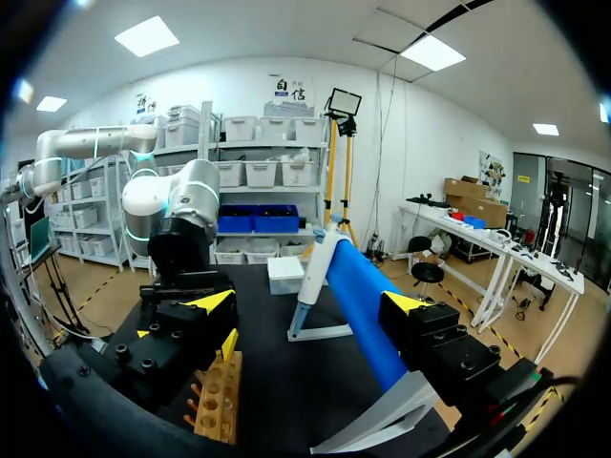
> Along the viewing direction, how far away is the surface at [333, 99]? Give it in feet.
4.6
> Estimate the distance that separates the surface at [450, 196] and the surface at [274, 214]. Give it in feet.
9.0
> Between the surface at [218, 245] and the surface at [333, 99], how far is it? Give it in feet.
6.0
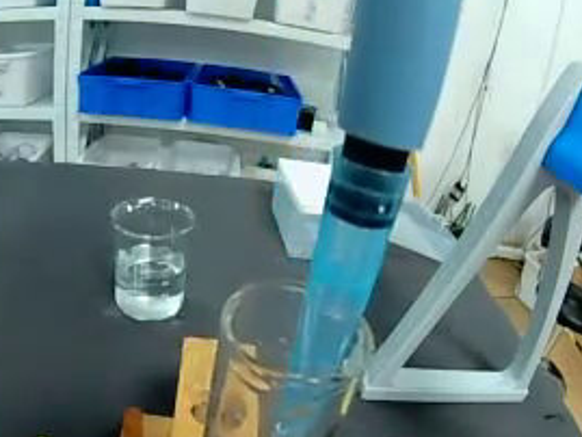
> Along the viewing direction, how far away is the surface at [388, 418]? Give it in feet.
1.0
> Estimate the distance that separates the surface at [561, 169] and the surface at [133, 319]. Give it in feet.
1.1
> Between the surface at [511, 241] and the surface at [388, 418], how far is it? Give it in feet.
9.2
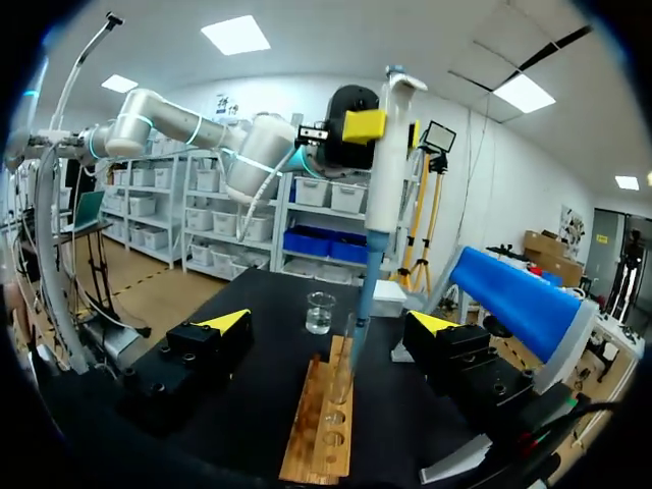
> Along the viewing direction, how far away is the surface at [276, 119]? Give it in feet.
1.1
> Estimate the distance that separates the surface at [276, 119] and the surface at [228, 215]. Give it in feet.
6.0
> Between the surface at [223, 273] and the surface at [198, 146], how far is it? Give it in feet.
5.9
